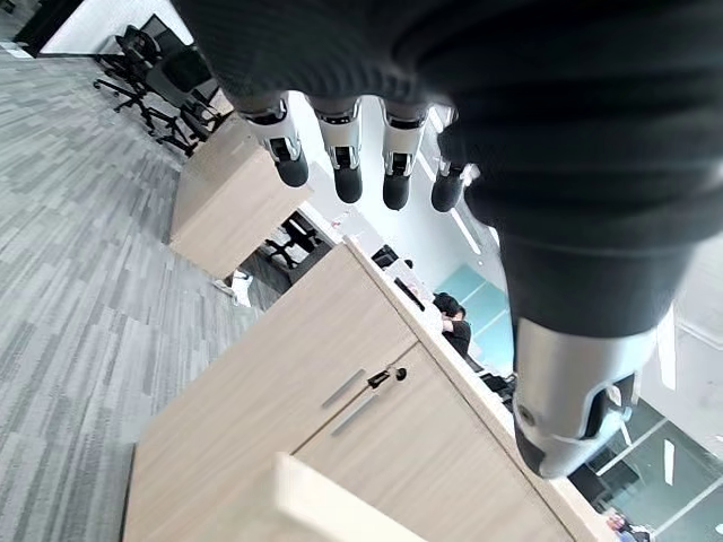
(1) Along the viewing direction, how far away is the spot at pixel (46, 270)? No need to be exact. Reply in plain English.
Solution: About 1181mm from the camera.
(2) I want the depth gap: how far behind the spot at pixel (332, 17) is the spot at pixel (86, 315)? No need to be exact. Reply in plain English.
Solution: About 1125mm.
(3) The spot at pixel (337, 269) closer than 450mm to the lens?
Solution: no
